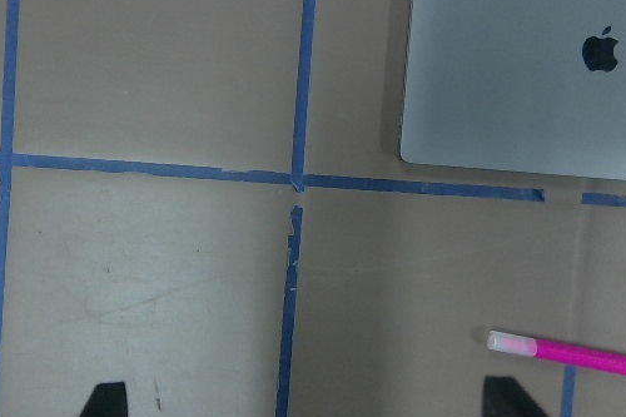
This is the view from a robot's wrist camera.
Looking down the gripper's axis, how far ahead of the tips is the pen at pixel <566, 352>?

305 mm forward.

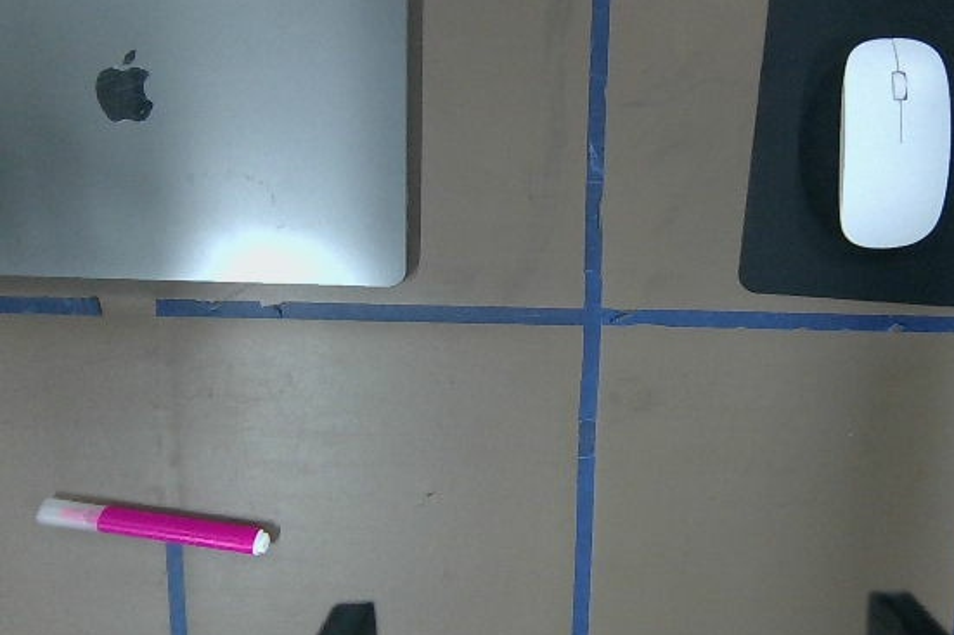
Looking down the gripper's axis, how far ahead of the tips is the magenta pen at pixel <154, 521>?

306 mm forward.

